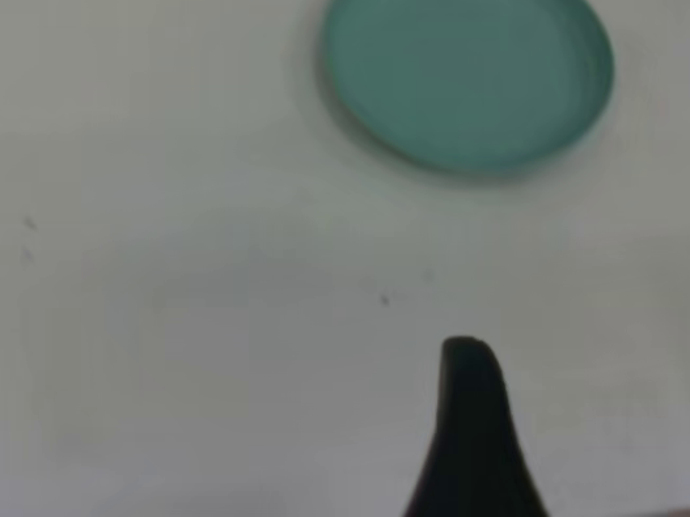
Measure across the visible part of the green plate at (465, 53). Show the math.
Actual size: about 19.3 cm
Edges: (322, 58), (612, 58)
Size in pixels = 612 - 322 = 290 px
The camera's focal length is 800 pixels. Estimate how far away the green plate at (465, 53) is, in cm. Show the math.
Distance = focal length * actual size / size in pixels = 800 * 19.3 / 290 = 53.2 cm
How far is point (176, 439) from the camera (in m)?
0.42
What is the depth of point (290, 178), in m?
0.49
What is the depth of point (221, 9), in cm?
54.4
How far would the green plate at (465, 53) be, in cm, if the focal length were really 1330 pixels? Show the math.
Distance = focal length * actual size / size in pixels = 1330 * 19.3 / 290 = 88.5 cm
